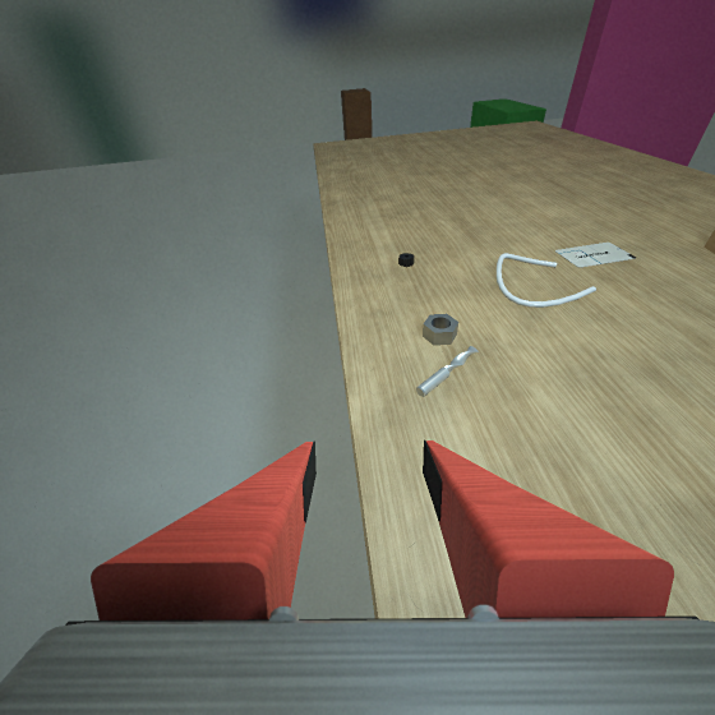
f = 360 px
What's the depth of the nut at (439, 333) in this frame?
1: 52.9 centimeters 2: 36.1 centimeters
2: 36.1 centimeters
Checking: how far is pixel (402, 474) from my camera right now?
1: 26.4 centimeters 2: 17.1 centimeters
1: 26.4 centimeters
Need depth of the card at (594, 254) from the camera.
1: 104.0 centimeters 2: 49.3 centimeters
2: 49.3 centimeters
What's the z-distance of the gear at (406, 259) from the camera?
1: 49.6 centimeters 2: 25.2 centimeters
1: 49.6 centimeters
Is the gap between the camera and pixel (656, 116) smaller than 60 centimeters?
1: Yes 2: No
2: No
distance from the gear at (406, 259) to the nut at (439, 333)?
1: 17.6 centimeters 2: 5.4 centimeters 3: 9.7 centimeters
1: 17.6 centimeters
